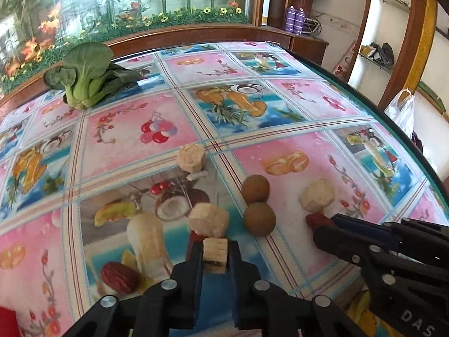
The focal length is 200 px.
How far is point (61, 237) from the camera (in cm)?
12.6
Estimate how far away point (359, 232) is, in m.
0.110
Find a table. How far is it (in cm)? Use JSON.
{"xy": [296, 91], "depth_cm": 26.7}
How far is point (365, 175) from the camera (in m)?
0.172
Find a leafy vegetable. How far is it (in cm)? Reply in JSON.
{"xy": [87, 72], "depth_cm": 19.4}
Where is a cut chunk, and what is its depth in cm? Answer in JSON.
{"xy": [191, 158], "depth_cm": 15.4}
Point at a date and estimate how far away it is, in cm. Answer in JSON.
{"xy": [119, 277], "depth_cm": 10.4}
